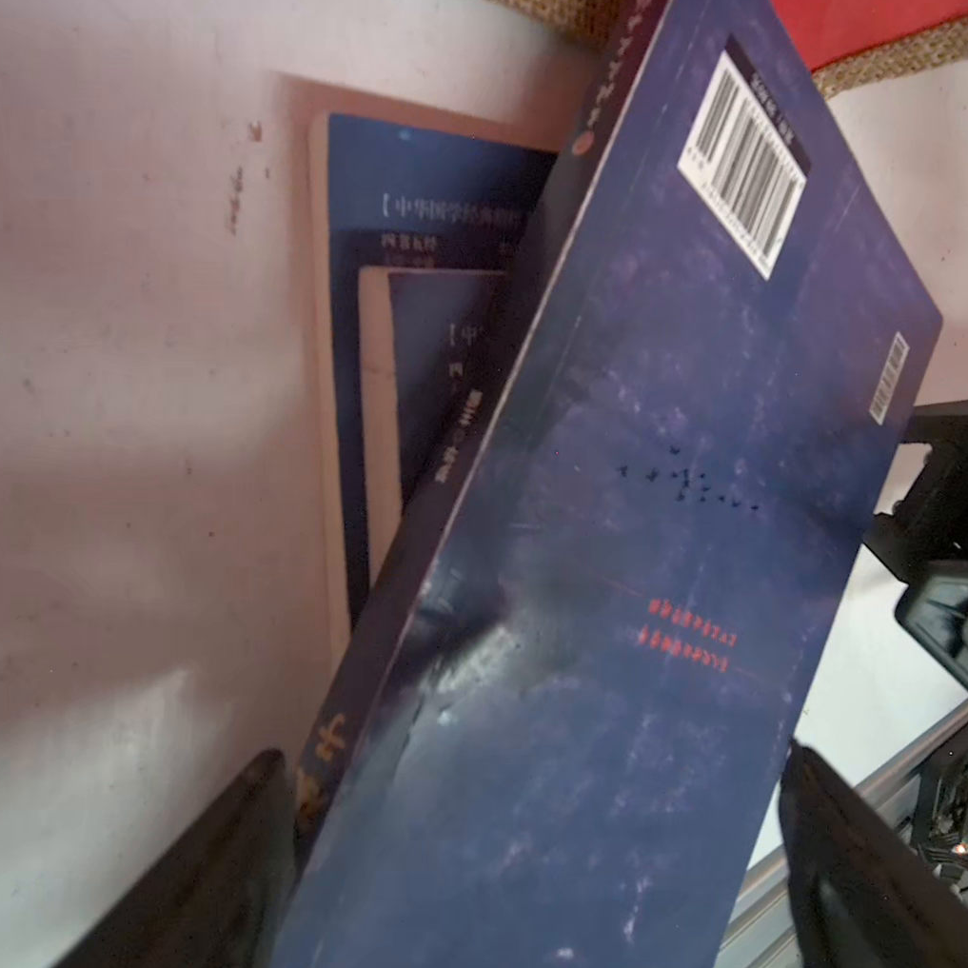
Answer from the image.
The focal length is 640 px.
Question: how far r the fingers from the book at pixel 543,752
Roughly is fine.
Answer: 3 cm.

